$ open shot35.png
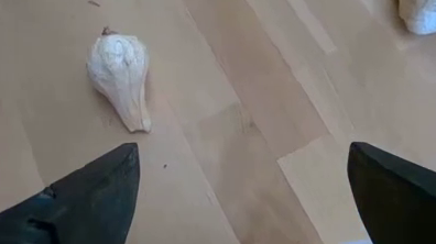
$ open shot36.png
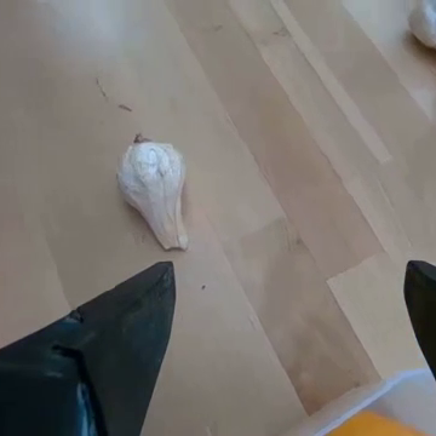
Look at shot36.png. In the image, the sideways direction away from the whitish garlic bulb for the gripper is right.
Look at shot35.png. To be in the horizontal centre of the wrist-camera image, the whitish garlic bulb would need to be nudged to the right.
